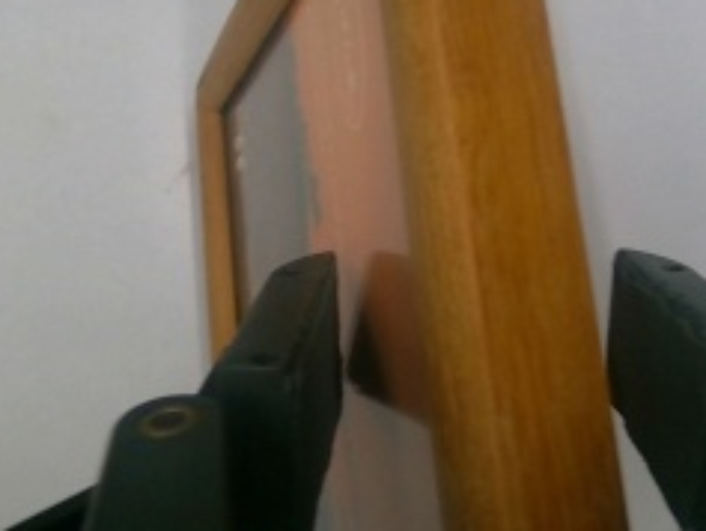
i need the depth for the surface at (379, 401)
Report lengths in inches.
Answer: The camera is 3.2 inches from the surface at (379, 401).
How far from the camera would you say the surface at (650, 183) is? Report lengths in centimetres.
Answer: It's about 18.8 centimetres away.
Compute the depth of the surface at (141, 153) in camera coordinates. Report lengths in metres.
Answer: The depth is 0.196 metres.
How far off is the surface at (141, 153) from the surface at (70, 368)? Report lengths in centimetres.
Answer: That's roughly 6.4 centimetres.
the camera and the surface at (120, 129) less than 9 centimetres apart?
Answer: no
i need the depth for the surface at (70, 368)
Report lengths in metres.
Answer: I'd estimate 0.188 metres.
